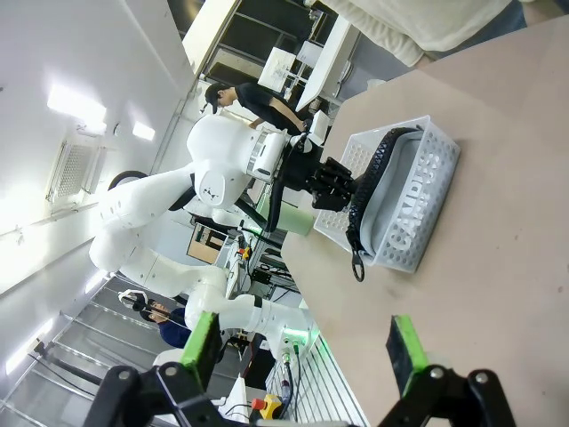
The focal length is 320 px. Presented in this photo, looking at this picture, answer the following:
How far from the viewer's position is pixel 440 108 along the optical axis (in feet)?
1.502

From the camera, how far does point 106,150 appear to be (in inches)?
133.68

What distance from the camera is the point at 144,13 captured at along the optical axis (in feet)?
8.705

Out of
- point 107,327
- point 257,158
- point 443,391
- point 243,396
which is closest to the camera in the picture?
point 443,391

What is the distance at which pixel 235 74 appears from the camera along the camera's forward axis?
18.236 ft

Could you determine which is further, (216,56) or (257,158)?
(216,56)

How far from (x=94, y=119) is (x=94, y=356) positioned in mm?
2848

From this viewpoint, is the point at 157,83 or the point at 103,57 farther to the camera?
the point at 157,83

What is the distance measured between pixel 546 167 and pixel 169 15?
4.193m

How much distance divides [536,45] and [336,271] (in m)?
0.541

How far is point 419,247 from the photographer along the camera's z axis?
0.406m

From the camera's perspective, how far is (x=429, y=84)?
500 mm

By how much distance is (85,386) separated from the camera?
9.406 feet

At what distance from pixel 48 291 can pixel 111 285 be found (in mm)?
1474

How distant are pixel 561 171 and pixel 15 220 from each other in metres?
3.180

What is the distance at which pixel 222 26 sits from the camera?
4.798m

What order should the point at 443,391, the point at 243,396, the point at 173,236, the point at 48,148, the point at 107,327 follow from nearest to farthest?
the point at 443,391
the point at 243,396
the point at 48,148
the point at 107,327
the point at 173,236

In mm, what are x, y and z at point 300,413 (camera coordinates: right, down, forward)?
(37, 458, 667)

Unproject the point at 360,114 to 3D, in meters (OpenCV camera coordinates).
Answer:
(0.193, -0.270, 0.779)

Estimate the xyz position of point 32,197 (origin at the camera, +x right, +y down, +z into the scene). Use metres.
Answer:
(-2.258, -0.195, 2.236)

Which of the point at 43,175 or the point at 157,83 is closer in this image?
the point at 43,175

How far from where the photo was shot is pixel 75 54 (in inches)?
78.13

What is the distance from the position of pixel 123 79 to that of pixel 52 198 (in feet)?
4.975
